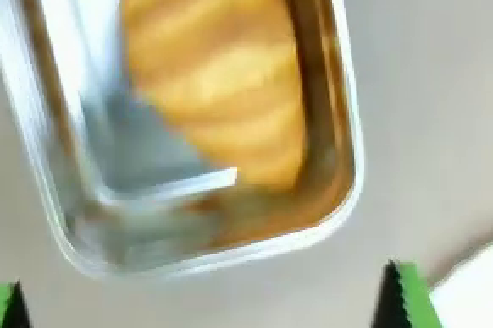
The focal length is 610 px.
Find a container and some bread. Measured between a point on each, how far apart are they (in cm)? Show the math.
Container: at (139, 207), depth ≈ 28.4 cm
Bread: at (207, 26), depth ≈ 23.1 cm
Difference in the image plane ≈ 8.0 cm
Depth difference = 28.4 - 23.1 = 5.3 cm
Straight-line distance = sqrt(difference in the image plane^2 + depth difference^2) = sqrt(8.0^2 + 5.3^2) = 9.6 cm
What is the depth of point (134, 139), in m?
0.285
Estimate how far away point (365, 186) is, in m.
0.302
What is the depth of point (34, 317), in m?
0.307
